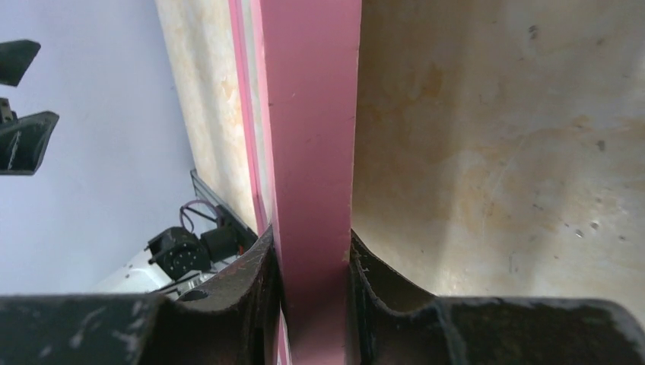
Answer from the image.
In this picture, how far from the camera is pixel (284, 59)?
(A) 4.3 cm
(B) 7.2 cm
(B)
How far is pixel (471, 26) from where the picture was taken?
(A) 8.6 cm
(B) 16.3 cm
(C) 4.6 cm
(B)
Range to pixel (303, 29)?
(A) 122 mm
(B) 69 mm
(B)
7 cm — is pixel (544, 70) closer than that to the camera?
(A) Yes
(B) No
(B)
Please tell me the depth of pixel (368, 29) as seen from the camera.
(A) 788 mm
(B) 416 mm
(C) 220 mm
(C)
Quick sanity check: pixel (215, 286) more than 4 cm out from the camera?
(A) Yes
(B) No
(A)
